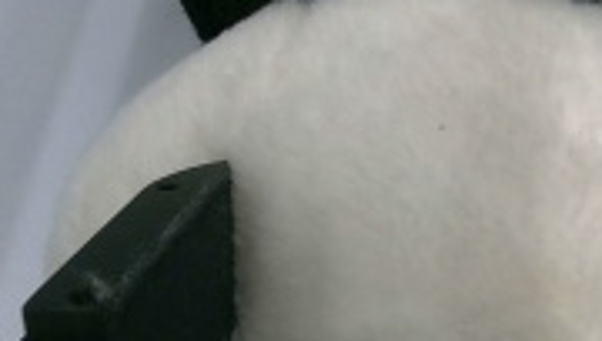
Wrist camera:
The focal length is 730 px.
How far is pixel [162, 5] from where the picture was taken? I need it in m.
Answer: roughly 0.249m
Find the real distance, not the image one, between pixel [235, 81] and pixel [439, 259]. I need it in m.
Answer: roughly 0.038m
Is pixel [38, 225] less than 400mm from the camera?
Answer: yep
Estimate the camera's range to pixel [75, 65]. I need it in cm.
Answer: roughly 24.5cm
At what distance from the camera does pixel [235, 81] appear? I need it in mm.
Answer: roughly 104mm
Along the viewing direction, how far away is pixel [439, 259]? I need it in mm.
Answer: roughly 87mm
